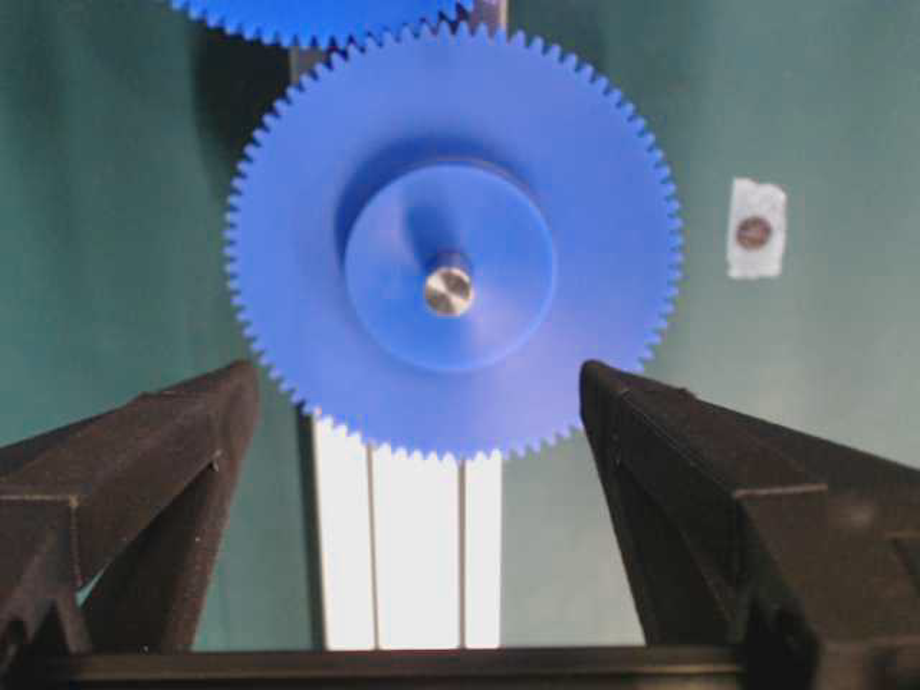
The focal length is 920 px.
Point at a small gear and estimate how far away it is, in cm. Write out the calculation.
Position in the image: (454, 223)
Opposite edges: (231, 206), (678, 275)
Span in the image = √((678 − 231)² + (275 − 206)²) = 452 px
Real span ≈ 12.1 cm
Distance from the camera = focal length × real span ÷ span in the image = 920 × 12.1 ÷ 452 = 24.6 cm
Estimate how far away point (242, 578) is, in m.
0.34
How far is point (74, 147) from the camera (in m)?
0.29
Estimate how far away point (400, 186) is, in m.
0.23
